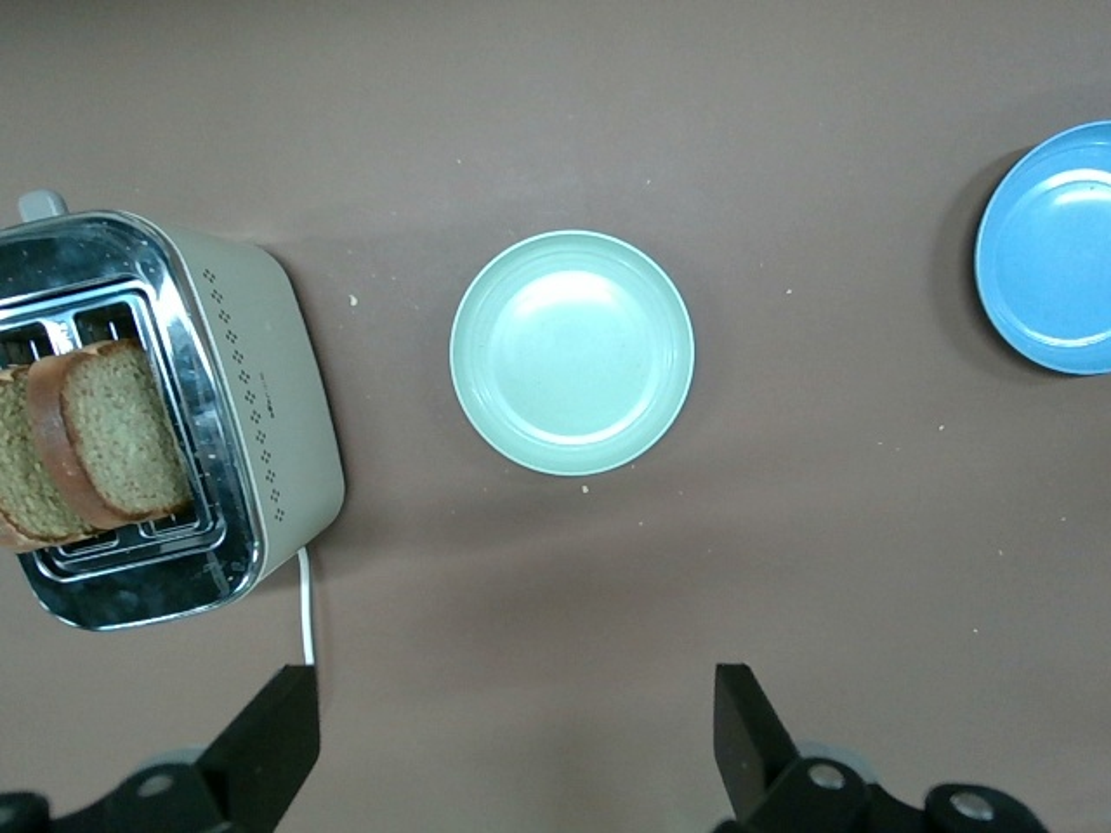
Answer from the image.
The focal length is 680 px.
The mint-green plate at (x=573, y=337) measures 19.8 centimeters across.
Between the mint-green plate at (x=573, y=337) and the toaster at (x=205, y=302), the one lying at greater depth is the mint-green plate.
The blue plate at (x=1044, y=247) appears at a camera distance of 54.2 centimeters.
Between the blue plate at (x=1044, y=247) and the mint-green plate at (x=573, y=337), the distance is 38.9 centimeters.
